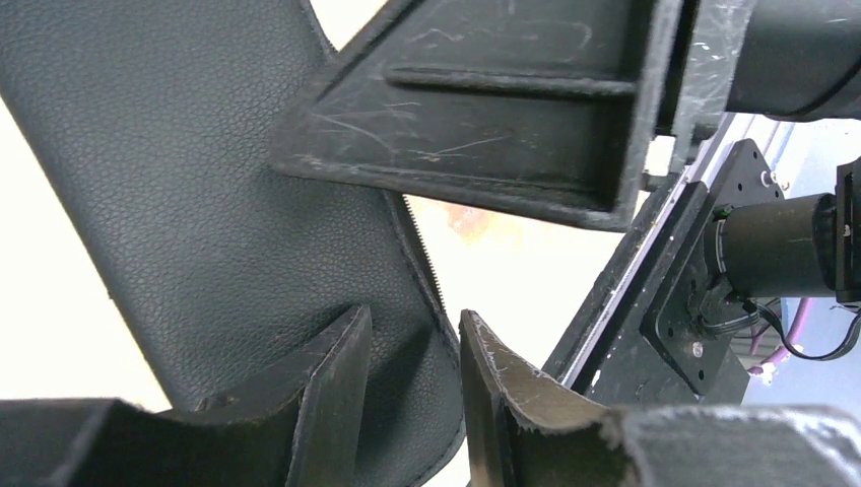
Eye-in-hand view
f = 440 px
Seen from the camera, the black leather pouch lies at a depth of 13.4 centimeters.
